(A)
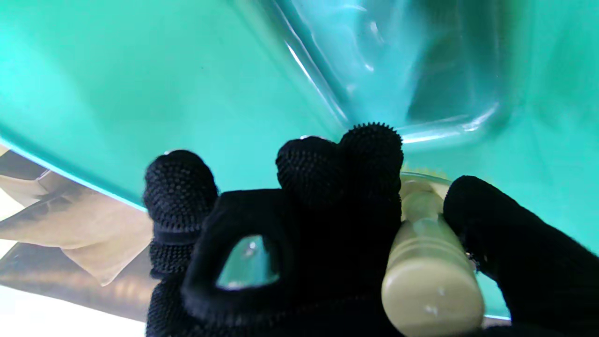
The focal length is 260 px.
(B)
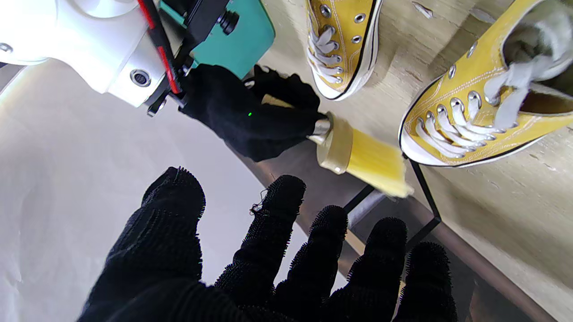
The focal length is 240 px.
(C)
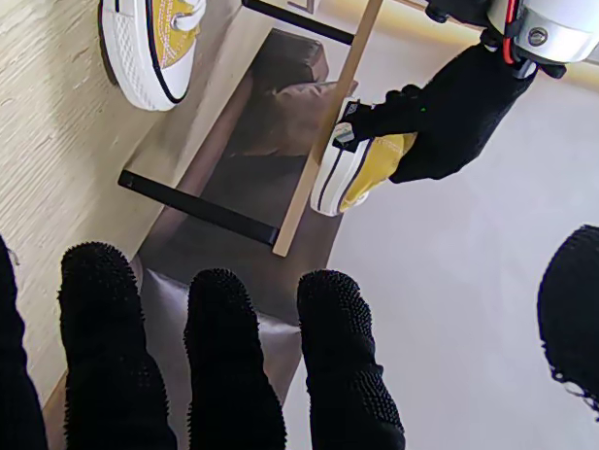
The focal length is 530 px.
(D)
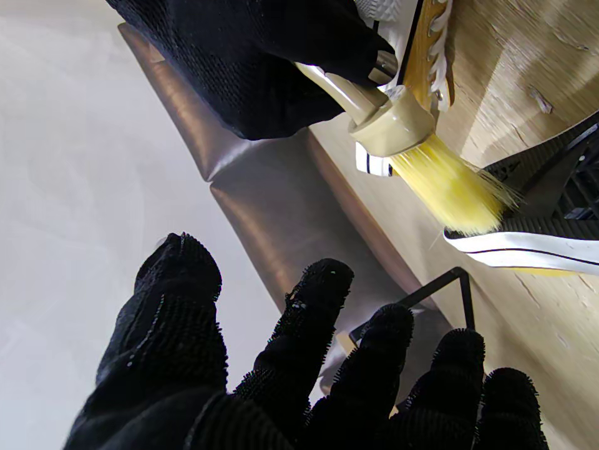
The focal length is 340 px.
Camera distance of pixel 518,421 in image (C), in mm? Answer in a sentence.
In camera coordinates, pixel 518,421 in image (C) has a depth of 582 mm.
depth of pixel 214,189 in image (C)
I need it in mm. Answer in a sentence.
From where the picture was taken, pixel 214,189 in image (C) is about 674 mm away.
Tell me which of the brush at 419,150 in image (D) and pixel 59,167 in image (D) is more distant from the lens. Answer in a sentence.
Comparing how far the brush at 419,150 in image (D) and pixel 59,167 in image (D) are from the camera, the farther is pixel 59,167 in image (D).
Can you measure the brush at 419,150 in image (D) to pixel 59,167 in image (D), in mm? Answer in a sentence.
The vector from the brush at 419,150 in image (D) to pixel 59,167 in image (D) has a length of 719 mm.
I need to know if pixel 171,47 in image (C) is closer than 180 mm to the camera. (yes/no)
no
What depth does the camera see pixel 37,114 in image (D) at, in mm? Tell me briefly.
The camera depth at pixel 37,114 in image (D) is 703 mm.
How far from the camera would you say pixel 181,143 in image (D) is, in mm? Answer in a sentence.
By my estimate, pixel 181,143 in image (D) is 700 mm from the camera.
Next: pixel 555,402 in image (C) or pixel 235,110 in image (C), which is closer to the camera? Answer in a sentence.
In the comparison between pixel 555,402 in image (C) and pixel 235,110 in image (C), the closer to the camera is pixel 555,402 in image (C).
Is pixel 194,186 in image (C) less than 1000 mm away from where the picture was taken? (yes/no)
yes
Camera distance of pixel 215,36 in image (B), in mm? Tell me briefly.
The depth of pixel 215,36 in image (B) is 381 mm.
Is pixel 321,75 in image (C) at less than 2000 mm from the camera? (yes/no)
yes
